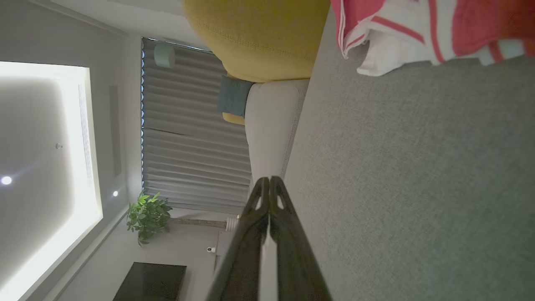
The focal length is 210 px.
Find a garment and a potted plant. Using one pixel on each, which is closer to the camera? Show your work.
Garment: at (422, 29), depth ≈ 10.8 cm
Potted plant: at (149, 215), depth ≈ 326.0 cm
Compare the depths: 10.8 < 326.0
Answer: garment
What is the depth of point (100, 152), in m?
3.068
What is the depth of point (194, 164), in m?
3.969
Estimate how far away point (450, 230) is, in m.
0.114
